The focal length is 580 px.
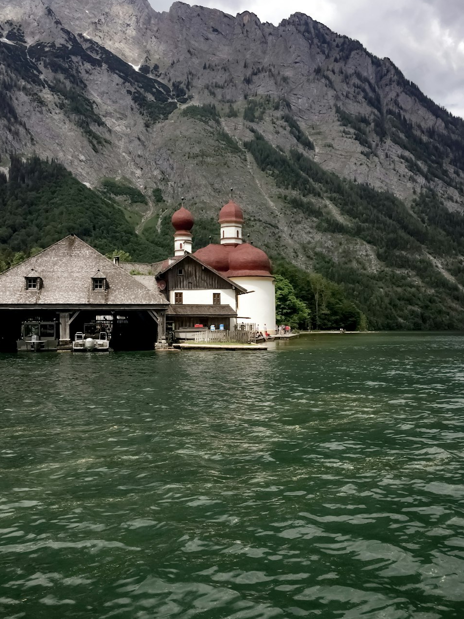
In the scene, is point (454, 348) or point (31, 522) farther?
point (454, 348)

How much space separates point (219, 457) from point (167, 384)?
13755mm

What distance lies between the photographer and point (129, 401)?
70.3 feet

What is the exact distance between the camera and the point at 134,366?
35.7 m

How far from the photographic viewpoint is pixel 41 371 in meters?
32.5

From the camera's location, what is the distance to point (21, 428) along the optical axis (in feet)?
53.9

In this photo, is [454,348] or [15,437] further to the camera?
[454,348]

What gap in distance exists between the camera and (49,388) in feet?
81.6

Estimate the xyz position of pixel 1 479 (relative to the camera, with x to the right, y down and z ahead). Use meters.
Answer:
(-4.64, 3.41, 11.63)

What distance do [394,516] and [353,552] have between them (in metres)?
1.64

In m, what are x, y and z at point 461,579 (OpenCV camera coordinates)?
(2.90, 3.41, 7.33)

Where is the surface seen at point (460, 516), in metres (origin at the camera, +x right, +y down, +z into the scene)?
(3.71, 3.37, 9.41)

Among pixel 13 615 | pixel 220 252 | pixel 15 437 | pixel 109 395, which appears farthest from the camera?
pixel 220 252

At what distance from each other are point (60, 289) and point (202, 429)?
121 feet

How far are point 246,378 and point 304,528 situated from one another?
19958 millimetres

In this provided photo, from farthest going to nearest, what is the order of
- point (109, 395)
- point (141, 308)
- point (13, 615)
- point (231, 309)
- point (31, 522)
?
point (231, 309) → point (141, 308) → point (109, 395) → point (31, 522) → point (13, 615)

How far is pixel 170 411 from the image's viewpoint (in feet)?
63.7

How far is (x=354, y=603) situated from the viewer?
6746 millimetres

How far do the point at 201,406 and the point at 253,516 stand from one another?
1086cm

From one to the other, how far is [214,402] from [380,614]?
585 inches

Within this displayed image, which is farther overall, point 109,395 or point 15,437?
point 109,395

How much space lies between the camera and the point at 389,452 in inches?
538

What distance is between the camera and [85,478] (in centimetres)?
1153
